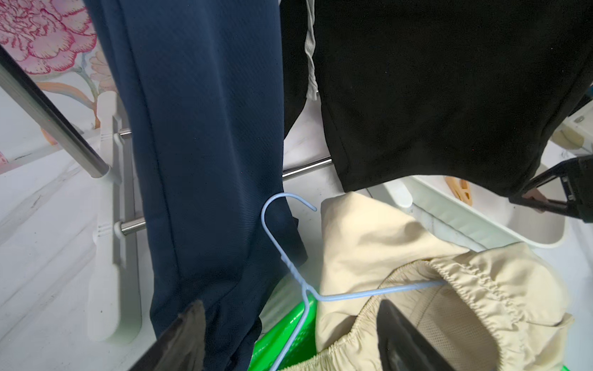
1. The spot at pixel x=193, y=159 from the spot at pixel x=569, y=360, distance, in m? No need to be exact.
0.48 metres.
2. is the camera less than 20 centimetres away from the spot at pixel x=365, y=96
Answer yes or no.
No.
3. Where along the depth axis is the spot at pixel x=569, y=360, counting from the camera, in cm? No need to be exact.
31 centimetres.
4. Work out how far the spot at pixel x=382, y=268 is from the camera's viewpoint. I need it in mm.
207 millimetres.
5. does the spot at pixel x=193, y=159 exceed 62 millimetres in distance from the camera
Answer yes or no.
Yes.
